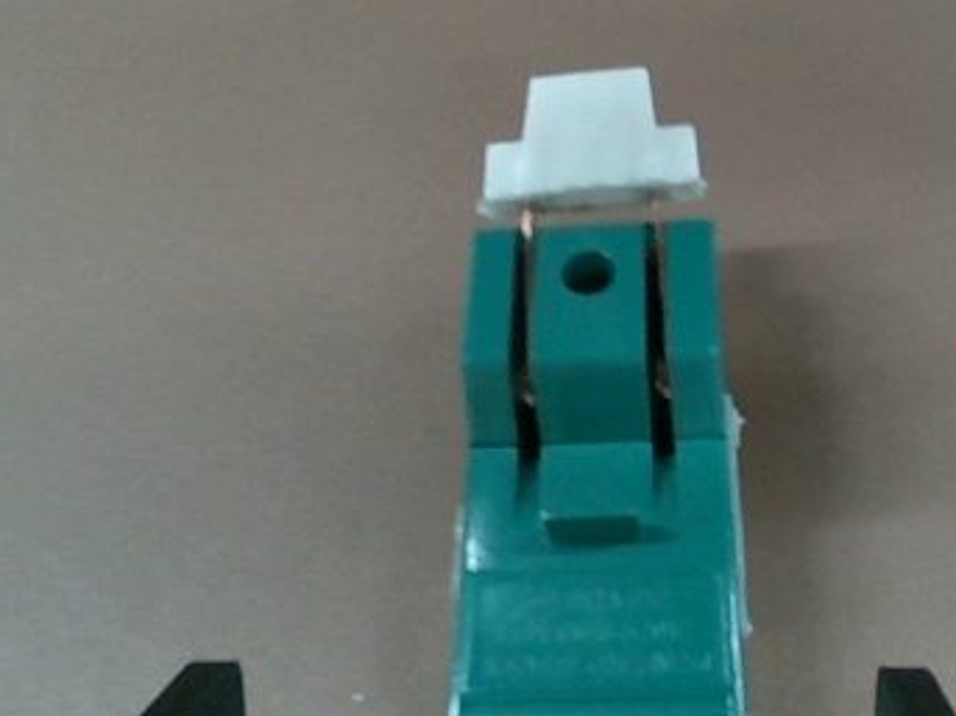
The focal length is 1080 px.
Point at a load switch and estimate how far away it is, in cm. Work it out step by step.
Pixel: (595, 586)
Opposite edges: (458, 520), (742, 520)
Span in pixels = 742 - 458 = 284 px
Physical span ~ 4.5 cm
Distance from the camera = focal length * physical span / span in pixels = 1080 * 4.5 / 284 = 17.1 cm
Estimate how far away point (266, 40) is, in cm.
28.5
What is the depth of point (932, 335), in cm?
22.0
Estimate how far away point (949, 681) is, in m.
0.182
